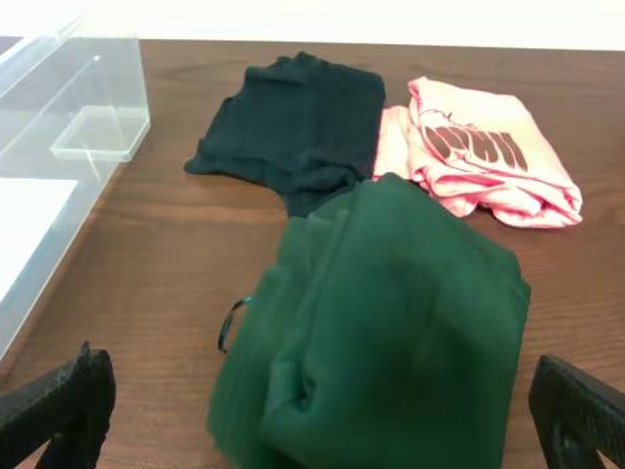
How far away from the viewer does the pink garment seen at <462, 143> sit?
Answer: 32.3 centimeters
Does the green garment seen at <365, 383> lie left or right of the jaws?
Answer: right
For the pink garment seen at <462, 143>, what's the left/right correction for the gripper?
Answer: 10.6 centimeters to the right
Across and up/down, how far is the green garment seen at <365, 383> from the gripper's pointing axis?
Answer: 1.7 centimeters to the right, 5.5 centimeters down
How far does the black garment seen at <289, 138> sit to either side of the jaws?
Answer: 3.0 centimeters to the left
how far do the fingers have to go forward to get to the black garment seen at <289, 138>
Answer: 29.3 centimeters
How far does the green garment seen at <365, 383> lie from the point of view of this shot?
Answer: 17.0 centimeters
